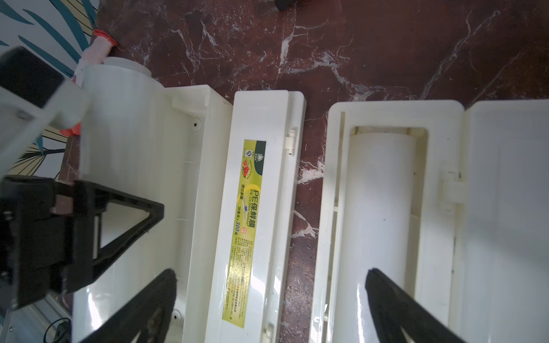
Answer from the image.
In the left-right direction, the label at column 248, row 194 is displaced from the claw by 1 in to the left.
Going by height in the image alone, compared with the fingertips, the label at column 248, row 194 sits higher.
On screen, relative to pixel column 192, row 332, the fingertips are higher.
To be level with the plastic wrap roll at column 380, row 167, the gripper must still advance 3 in.
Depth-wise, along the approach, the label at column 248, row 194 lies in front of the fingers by 5 in.
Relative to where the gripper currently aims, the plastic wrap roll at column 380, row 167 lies 4 in to the right and 1 in up.
